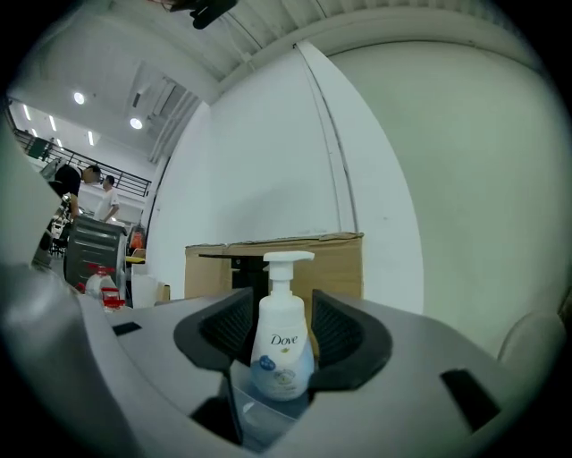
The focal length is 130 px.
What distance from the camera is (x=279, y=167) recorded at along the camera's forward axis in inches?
13.68

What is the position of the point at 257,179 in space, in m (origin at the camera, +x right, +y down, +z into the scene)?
(-0.080, -0.139, 0.384)

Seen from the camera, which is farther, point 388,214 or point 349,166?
point 349,166

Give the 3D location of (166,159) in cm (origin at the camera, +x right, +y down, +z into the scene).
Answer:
(-478.7, -270.0, 410.4)

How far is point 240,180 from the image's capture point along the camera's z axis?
430 mm

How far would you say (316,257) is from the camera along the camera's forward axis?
20.6 centimetres

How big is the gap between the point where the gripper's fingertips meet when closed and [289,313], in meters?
0.029

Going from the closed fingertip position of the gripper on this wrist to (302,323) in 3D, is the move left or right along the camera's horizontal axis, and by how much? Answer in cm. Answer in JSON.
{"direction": "right", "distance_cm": 2.5}

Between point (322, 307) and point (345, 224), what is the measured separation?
6.71 inches

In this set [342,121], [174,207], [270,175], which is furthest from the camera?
[174,207]

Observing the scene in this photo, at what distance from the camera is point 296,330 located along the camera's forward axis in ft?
0.349

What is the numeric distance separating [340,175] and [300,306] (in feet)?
0.762

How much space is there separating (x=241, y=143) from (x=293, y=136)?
0.268 meters

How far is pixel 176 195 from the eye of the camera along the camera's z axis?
0.877m

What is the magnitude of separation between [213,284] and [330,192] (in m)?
0.383

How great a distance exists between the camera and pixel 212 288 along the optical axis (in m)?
0.339

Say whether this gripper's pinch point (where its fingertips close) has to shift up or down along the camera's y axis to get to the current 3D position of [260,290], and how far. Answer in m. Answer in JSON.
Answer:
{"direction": "down", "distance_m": 0.040}

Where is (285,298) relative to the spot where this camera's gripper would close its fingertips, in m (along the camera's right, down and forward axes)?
(0.008, 0.016, 0.014)

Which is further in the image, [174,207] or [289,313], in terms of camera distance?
[174,207]

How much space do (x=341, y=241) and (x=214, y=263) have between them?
1.101ft

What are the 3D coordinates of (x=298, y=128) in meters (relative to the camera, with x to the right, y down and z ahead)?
(0.042, -0.291, 0.349)

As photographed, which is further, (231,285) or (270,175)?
(270,175)

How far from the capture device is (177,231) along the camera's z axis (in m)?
0.681

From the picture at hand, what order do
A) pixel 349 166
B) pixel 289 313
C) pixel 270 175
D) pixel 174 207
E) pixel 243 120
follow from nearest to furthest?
1. pixel 289 313
2. pixel 349 166
3. pixel 270 175
4. pixel 243 120
5. pixel 174 207

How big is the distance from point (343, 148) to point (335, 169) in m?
0.045

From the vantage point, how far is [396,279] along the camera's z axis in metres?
0.150

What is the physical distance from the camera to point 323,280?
0.193 meters
